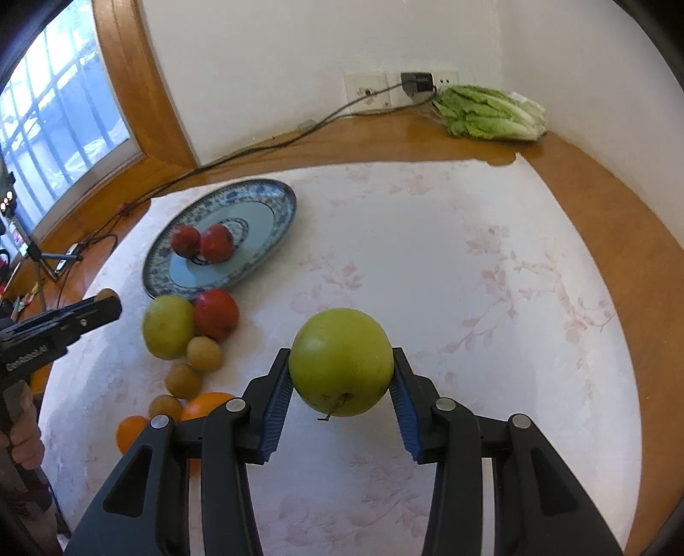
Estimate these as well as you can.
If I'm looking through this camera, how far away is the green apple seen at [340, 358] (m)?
0.091 m
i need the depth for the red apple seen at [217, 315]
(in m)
0.156 m
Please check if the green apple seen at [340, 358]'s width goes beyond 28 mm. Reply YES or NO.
YES
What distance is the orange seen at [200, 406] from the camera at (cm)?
11.6 cm
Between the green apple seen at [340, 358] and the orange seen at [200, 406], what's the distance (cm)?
8.9 cm
